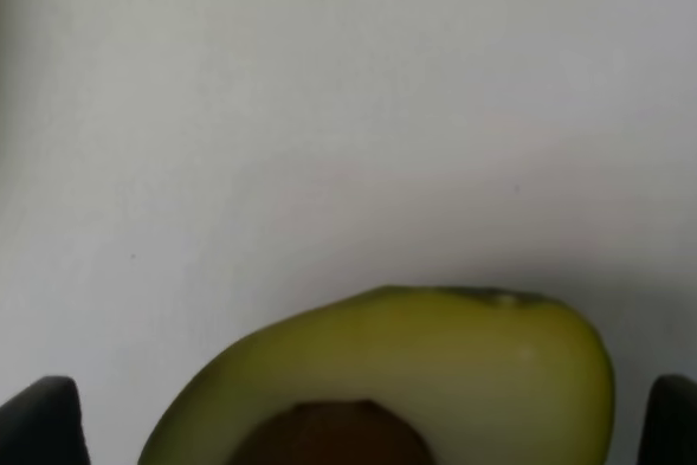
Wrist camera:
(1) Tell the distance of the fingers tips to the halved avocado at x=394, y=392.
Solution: approx. 1cm
